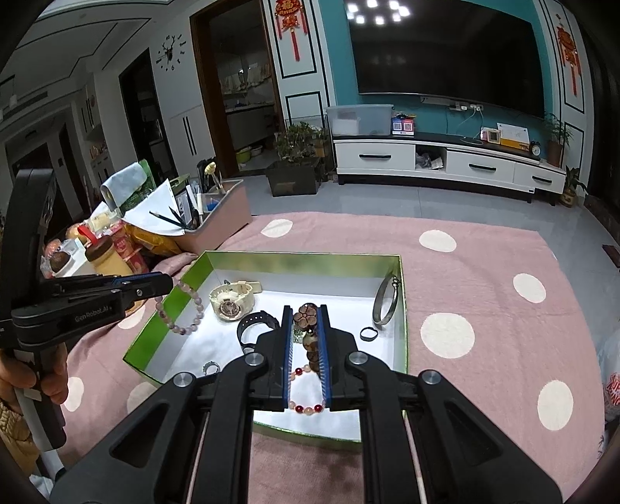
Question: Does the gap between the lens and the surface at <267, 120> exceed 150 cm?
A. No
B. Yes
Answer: B.

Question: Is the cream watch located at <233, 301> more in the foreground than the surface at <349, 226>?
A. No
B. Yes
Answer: B.

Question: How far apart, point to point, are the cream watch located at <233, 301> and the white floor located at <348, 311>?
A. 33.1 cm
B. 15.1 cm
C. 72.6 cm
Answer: B.

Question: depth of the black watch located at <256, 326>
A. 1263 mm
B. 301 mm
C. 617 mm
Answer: B.

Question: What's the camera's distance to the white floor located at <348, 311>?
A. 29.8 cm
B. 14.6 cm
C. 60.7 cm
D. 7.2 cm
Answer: A.

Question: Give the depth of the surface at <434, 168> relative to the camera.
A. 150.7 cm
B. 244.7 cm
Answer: A.

